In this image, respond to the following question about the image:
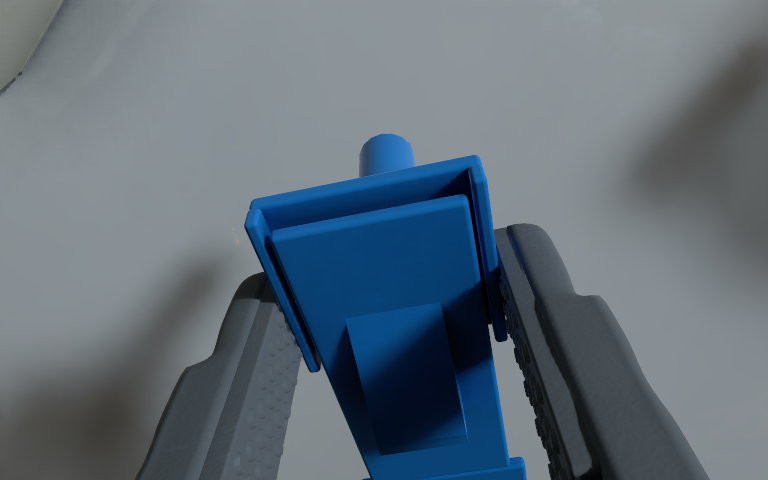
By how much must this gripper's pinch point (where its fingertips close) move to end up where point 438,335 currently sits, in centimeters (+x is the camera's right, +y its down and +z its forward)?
(0.8, 1.5, -2.3)

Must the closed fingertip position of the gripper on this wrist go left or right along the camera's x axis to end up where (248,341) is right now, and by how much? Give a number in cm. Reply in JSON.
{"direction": "left", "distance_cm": 2.5}

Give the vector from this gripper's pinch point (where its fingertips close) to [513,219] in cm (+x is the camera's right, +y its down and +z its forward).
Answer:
(5.2, -1.1, 11.4)

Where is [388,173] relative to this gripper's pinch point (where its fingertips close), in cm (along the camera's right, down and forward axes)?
(-0.1, -1.4, -3.3)

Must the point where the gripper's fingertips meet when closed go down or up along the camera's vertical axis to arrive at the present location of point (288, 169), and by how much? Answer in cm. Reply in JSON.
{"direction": "up", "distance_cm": 3.0}

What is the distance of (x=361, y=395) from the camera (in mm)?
126

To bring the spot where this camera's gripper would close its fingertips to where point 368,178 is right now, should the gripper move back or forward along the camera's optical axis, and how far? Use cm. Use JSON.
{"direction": "back", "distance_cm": 3.2}

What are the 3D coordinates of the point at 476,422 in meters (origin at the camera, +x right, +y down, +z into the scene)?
(0.020, 0.040, 0.132)

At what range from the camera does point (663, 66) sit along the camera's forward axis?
24.8 cm

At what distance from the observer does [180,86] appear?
0.719ft

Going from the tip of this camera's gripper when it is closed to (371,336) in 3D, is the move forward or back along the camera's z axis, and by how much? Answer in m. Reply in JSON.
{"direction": "back", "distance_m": 0.022}

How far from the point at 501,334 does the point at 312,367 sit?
0.039 m

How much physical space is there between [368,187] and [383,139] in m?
0.056

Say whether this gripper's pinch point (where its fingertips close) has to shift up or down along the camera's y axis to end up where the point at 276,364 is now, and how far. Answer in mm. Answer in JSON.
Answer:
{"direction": "down", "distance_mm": 19}

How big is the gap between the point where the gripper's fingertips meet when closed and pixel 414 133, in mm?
111

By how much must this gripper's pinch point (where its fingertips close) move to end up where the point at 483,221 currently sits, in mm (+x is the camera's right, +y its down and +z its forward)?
(14, -6, -35)

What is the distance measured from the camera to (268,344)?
10.2cm

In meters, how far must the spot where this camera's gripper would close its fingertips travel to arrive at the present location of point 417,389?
0.033

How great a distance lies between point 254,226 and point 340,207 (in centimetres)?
1.5

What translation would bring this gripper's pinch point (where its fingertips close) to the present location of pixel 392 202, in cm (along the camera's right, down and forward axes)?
(-0.1, -0.9, -3.2)
